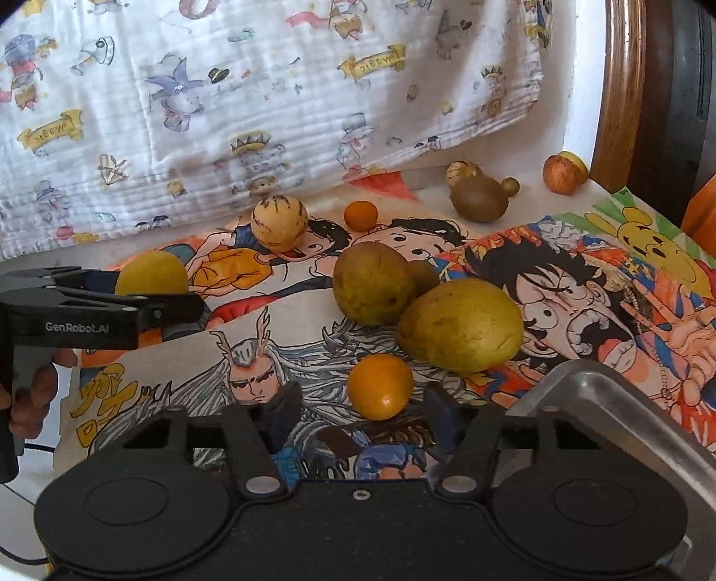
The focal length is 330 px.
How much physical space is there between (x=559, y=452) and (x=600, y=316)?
0.222 meters

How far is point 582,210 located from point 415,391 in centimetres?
39.7

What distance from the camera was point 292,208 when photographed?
27.4 centimetres

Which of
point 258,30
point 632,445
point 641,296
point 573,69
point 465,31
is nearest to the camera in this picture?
point 632,445

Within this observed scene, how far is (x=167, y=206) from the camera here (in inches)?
10.09

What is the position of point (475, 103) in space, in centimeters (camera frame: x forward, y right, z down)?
(33.0, 13.8, -24.7)

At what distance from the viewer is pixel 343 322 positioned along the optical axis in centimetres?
22.0

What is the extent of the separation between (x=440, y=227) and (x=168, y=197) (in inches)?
10.50

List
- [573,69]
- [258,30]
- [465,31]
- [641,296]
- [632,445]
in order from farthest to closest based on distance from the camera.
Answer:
[573,69] > [465,31] > [641,296] > [258,30] > [632,445]

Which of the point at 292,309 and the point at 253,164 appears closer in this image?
the point at 292,309

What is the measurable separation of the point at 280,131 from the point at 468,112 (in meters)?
0.227

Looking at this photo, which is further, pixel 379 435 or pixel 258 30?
pixel 258 30

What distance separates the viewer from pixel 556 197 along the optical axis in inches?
16.31

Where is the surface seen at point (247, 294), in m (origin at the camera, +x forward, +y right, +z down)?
(0.248, -0.088, -0.011)

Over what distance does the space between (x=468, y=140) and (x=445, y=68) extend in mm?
97

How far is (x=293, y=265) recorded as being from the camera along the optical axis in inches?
11.09

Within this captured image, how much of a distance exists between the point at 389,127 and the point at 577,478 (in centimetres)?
34.0

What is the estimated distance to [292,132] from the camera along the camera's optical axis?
0.268 metres

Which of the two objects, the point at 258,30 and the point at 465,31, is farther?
the point at 465,31

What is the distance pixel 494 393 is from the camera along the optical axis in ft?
0.580

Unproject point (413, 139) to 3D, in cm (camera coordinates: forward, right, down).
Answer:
(34.1, 5.9, -19.1)

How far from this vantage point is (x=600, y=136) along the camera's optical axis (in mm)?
405

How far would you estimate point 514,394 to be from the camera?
6.92 inches
